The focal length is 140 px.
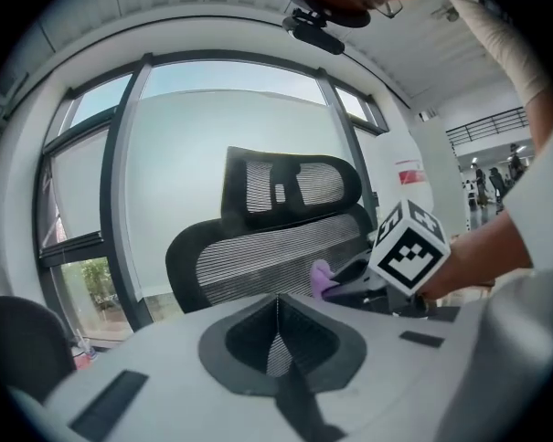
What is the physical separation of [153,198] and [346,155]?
4.727 ft

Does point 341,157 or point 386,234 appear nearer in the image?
point 386,234

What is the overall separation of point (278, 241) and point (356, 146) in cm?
118.8

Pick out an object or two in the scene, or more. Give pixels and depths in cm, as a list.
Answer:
- cloth (321, 278): 23.8 cm

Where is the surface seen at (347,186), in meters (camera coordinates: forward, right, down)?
(0.346, 0.193, -0.093)

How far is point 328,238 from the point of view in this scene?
0.328 meters

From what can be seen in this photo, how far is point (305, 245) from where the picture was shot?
11.74 inches

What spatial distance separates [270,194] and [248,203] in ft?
0.185

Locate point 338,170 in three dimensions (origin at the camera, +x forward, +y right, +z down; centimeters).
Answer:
(34.5, 16.8, -13.8)

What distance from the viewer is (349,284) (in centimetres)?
18.7

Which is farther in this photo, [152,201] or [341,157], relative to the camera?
[341,157]

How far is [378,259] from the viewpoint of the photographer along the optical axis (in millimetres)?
128

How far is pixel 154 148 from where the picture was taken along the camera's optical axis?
1.910 feet

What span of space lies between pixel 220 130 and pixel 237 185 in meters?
0.759

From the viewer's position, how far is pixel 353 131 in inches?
39.89

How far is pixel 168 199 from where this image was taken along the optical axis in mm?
621

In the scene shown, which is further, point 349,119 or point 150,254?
point 349,119

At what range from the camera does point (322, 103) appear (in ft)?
3.469
